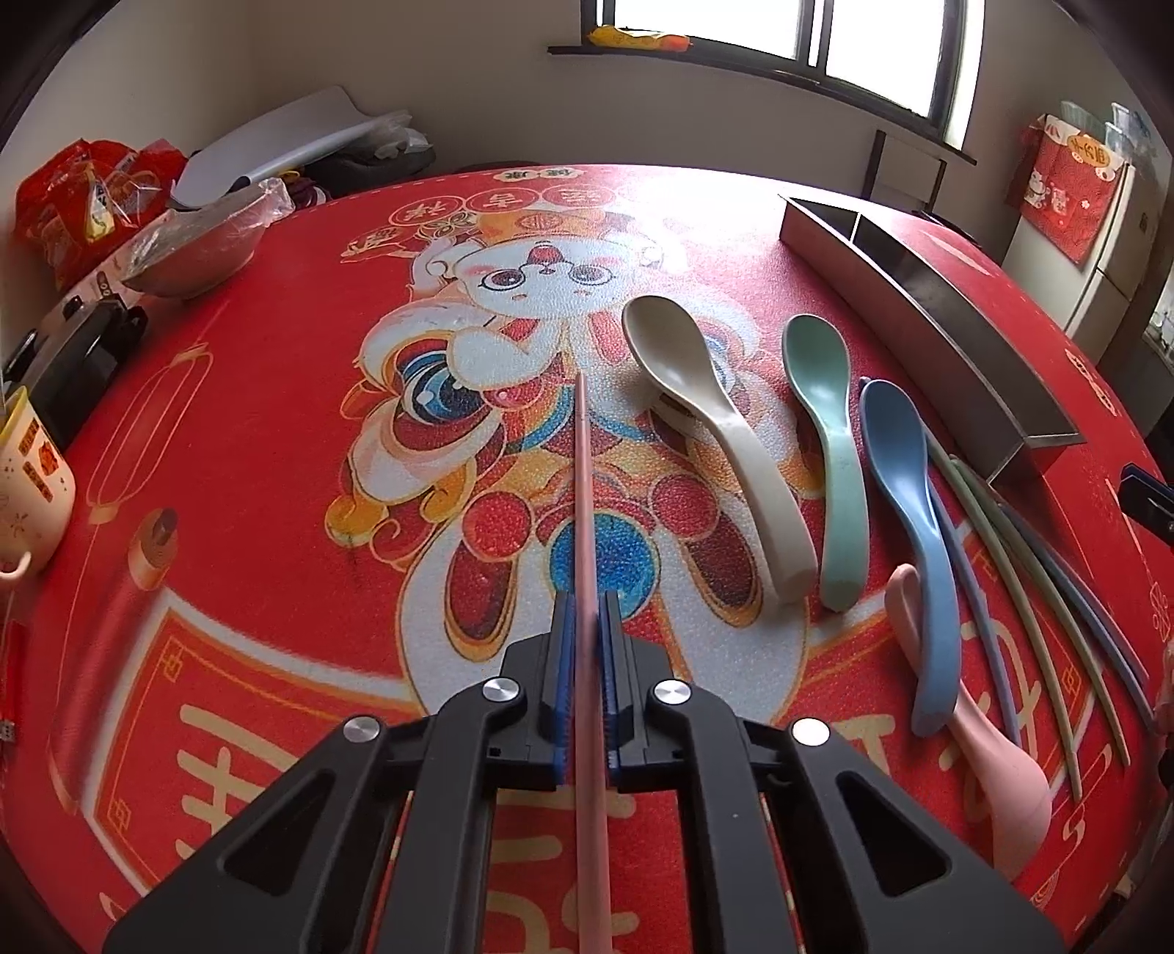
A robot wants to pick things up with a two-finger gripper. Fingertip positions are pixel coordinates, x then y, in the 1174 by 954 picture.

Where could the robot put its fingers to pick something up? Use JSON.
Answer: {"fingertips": [[663, 428], [737, 387]]}

